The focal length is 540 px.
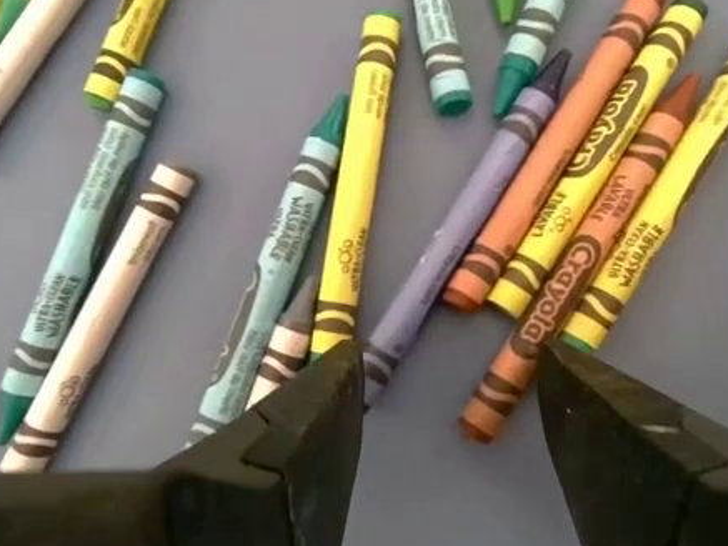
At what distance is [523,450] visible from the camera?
0.374 feet

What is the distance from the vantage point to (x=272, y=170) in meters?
0.13

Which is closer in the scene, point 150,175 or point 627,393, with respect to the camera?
point 627,393

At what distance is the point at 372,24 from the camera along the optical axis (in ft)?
0.41

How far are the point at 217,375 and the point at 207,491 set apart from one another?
8.5 cm

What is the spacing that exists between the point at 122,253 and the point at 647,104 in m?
0.12

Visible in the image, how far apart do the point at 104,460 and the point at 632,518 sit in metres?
0.11

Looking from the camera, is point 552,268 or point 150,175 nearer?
point 552,268

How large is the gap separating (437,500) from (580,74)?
0.10 m

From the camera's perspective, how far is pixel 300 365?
0.394 ft

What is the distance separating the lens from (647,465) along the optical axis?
66mm

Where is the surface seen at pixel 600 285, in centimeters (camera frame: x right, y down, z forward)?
(4.9, 0.3, 10.9)

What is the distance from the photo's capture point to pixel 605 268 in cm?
11.0

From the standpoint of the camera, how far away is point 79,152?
0.455 feet

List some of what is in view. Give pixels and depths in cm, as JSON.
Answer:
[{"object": "purple crayon", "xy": [457, 230], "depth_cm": 11.6}]

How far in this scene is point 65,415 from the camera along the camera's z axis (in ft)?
0.41

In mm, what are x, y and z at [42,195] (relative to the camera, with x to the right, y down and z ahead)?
(-79, -19, 139)
